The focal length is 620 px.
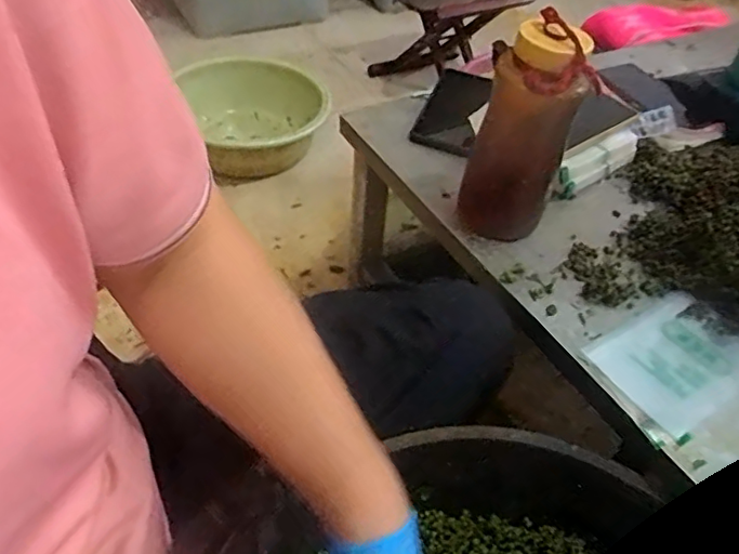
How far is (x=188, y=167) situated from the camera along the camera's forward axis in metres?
0.323

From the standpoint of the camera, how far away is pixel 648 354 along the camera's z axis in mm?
535

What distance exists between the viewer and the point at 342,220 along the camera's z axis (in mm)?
1353

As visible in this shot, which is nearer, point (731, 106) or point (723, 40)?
point (731, 106)

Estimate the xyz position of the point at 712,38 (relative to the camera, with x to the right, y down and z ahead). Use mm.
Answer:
(580, -403, 1020)

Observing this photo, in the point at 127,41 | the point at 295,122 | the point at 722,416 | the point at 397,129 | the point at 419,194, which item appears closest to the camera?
the point at 127,41

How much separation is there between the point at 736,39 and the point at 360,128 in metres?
0.690

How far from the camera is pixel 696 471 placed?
46.3 centimetres

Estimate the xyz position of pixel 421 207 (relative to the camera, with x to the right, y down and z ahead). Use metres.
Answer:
(0.057, -0.077, 0.676)

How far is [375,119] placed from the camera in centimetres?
79.3

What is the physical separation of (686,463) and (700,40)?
84.0cm

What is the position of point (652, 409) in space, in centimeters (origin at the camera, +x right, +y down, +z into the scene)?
(23.2, 10.8, 49.6)

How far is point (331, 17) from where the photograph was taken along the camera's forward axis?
2.270 m

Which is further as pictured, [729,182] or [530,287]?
[729,182]

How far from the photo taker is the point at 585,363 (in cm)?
52.8

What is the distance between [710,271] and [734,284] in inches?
0.98

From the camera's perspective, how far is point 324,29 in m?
2.307

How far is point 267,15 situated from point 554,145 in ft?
5.449

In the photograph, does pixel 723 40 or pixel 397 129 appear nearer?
pixel 397 129

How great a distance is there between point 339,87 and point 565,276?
144.9cm

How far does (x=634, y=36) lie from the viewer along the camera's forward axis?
1486mm

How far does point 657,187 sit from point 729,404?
30.9cm

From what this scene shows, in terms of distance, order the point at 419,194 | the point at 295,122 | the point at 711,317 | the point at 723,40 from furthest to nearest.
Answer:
the point at 295,122 > the point at 723,40 > the point at 419,194 > the point at 711,317
